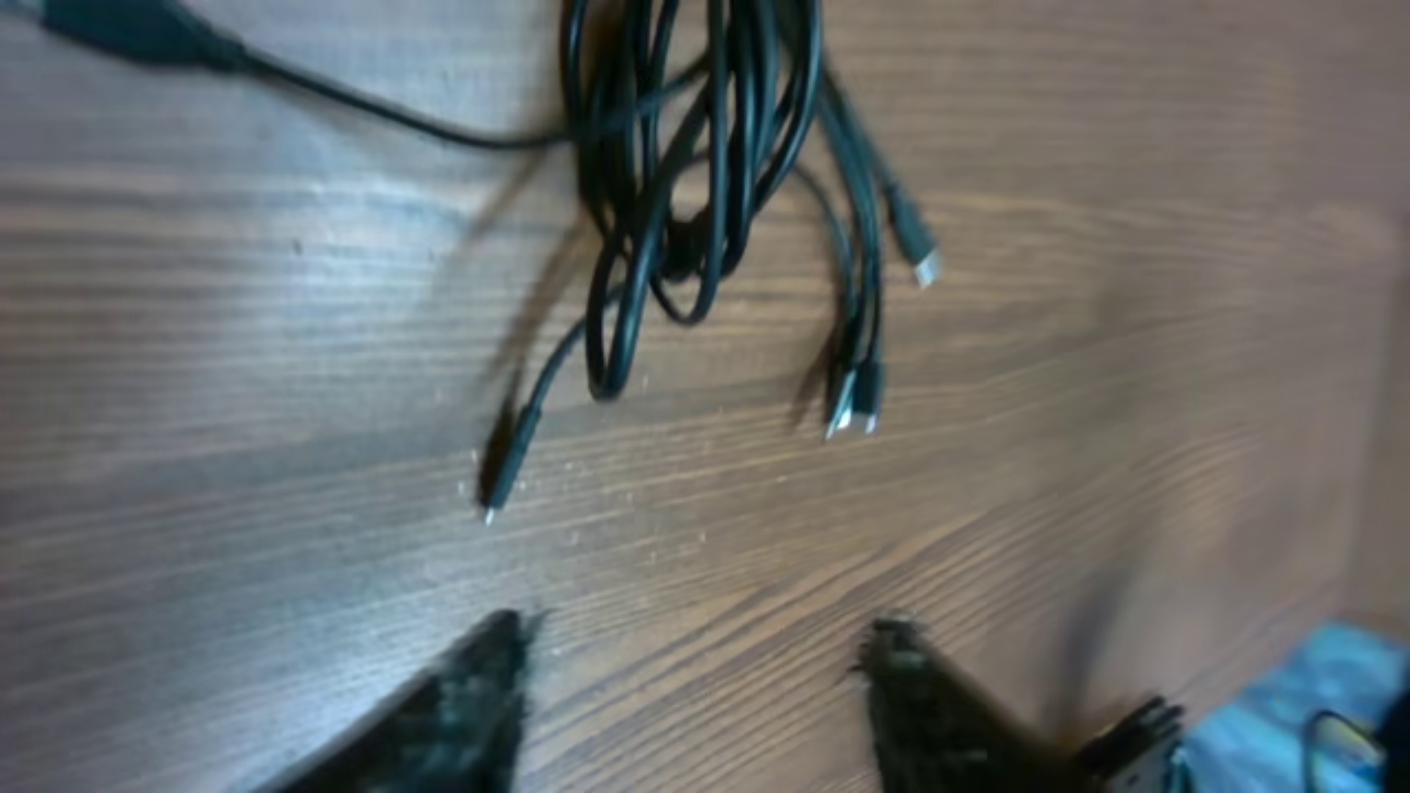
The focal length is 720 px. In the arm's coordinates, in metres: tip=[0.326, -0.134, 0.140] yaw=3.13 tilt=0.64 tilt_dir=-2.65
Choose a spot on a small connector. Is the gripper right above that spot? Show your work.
Small connector: pixel (917, 243)
Spot straight below the gripper: (435, 437)
Offset right in the picture ≈ 0.206 m
Offset up in the picture ≈ 0.065 m
Picture right, in the arm's axes = (cos(yaw), sin(yaw)) = (cos(3.13), sin(3.13)) = (-1.000, 0.012)
Picture up, in the arm's axes = (-sin(yaw), cos(yaw)) = (-0.012, -1.000)
Move = offset right · picture right + offset up · picture up = 0.206 · (-1.000, 0.012) + 0.065 · (-0.012, -1.000) = (-0.207, -0.063) m
New position = tip + move = (0.326, -0.134) + (-0.207, -0.063) = (0.119, -0.197) m
Length of the move = √((-0.207)² + (-0.063)²) = 0.216 m
Lined up (within 0.02 m)? 0.216 ≥ 0.02, so no
